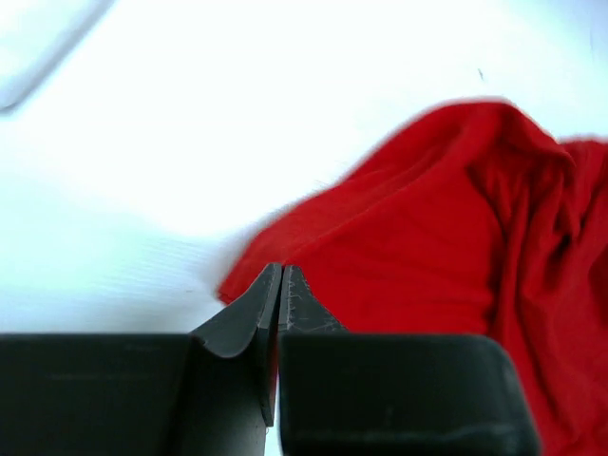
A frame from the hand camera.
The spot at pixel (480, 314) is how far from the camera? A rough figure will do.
0.32 metres or so.
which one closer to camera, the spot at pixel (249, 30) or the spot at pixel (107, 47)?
The closer one is the spot at pixel (107, 47).
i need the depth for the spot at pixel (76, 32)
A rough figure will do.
Estimated at 0.21 metres.
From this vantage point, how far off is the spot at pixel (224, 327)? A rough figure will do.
Close to 0.08 metres.
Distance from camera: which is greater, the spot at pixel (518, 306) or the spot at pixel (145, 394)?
the spot at pixel (518, 306)
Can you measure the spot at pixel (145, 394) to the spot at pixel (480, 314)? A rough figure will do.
That's roughly 0.34 metres.
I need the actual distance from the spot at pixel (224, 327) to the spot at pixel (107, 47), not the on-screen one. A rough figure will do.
It's about 0.20 metres.
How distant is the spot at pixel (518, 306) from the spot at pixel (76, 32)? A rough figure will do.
About 0.38 metres.
